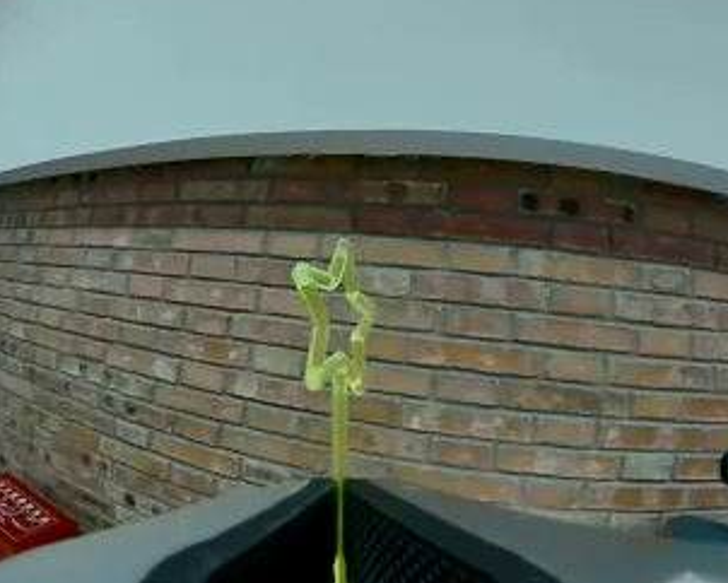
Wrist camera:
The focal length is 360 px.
Depth of the spot at [230, 59] from the viewer?
[1] 61.2 cm
[2] 34.0 cm
[3] 110.2 cm
[4] 18.9 cm
-> 1
Estimate the distance between the camera and the spot at [423, 475].
[1] 136.7 cm
[2] 91.7 cm
[3] 41.3 cm
[4] 61.5 cm
-> 4
Estimate the distance between the camera and the spot at [27, 133].
[1] 233.2 cm
[2] 71.9 cm
[3] 420.0 cm
[4] 129.5 cm
-> 2
